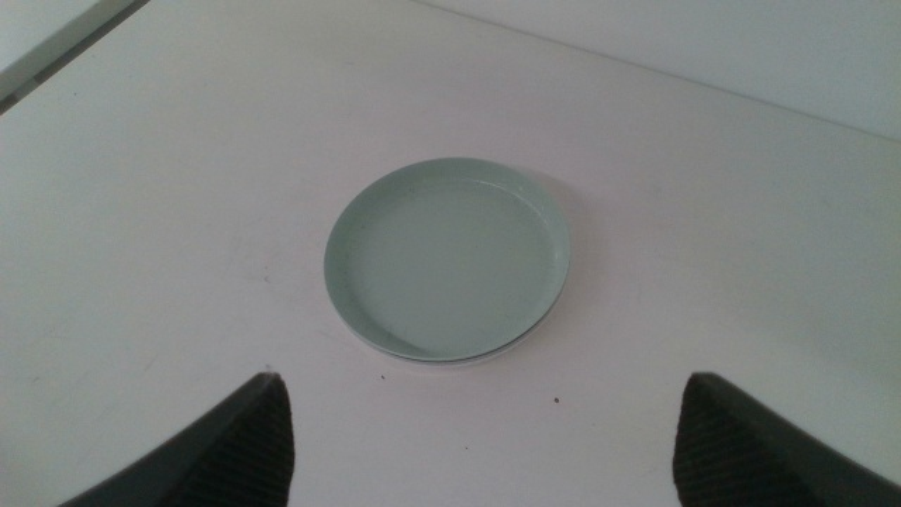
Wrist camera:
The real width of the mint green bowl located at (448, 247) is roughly 7 in.
